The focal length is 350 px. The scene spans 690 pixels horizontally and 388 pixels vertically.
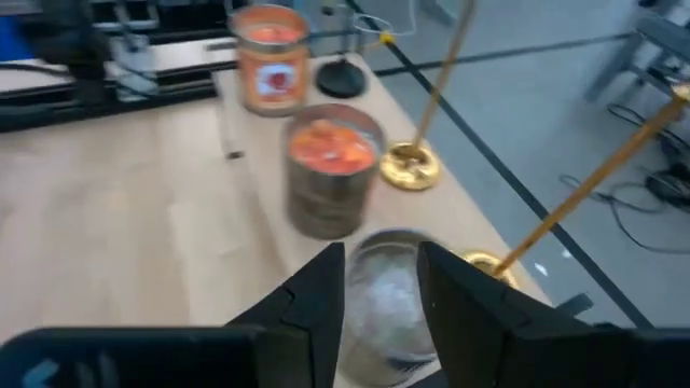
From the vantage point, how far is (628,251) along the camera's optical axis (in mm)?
1627

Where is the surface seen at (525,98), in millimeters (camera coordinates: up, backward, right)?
(641, -2281, 1182)

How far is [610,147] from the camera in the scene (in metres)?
2.09

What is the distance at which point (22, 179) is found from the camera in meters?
0.47

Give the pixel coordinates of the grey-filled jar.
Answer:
(384, 302)

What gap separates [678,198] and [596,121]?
64.4 centimetres

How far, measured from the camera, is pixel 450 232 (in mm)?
325

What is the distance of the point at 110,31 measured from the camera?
0.57 metres

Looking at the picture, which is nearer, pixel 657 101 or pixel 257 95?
pixel 257 95

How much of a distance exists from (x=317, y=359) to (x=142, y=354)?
0.04 meters

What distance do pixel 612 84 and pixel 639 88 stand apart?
0.656ft

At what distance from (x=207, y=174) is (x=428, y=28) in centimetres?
262.3

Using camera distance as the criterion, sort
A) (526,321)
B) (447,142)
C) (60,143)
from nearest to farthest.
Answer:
(526,321) < (60,143) < (447,142)

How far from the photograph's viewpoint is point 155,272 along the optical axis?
0.41m

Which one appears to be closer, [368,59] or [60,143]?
[60,143]

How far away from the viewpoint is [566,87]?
2.42 m

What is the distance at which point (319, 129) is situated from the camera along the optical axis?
0.923 ft

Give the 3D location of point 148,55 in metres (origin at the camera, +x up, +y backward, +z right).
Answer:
(0.254, -0.625, -0.359)
